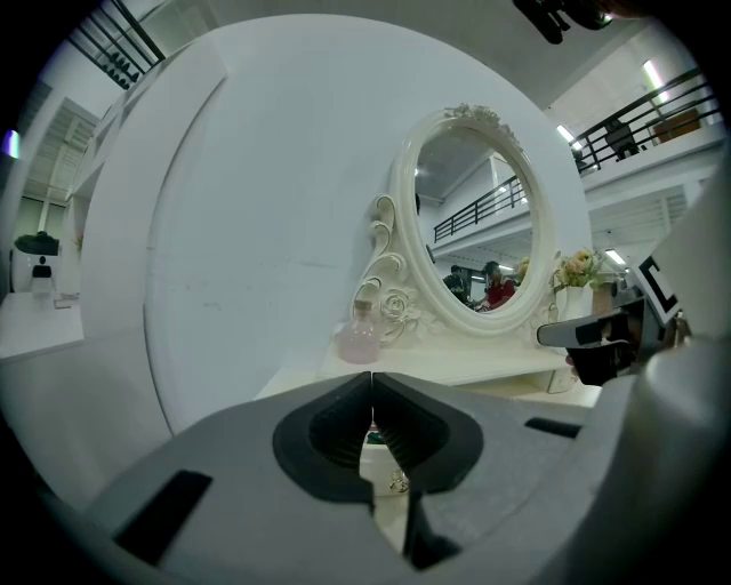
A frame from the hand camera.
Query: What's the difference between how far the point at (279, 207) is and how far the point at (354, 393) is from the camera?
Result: 28.8 centimeters
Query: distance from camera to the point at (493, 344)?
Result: 37.7 centimeters
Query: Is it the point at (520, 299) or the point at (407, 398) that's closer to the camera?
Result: The point at (407, 398)
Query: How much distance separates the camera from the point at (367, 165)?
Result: 38.1 centimeters
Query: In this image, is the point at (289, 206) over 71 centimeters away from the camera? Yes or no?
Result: No
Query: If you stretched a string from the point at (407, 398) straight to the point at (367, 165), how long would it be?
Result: 48.0 centimeters
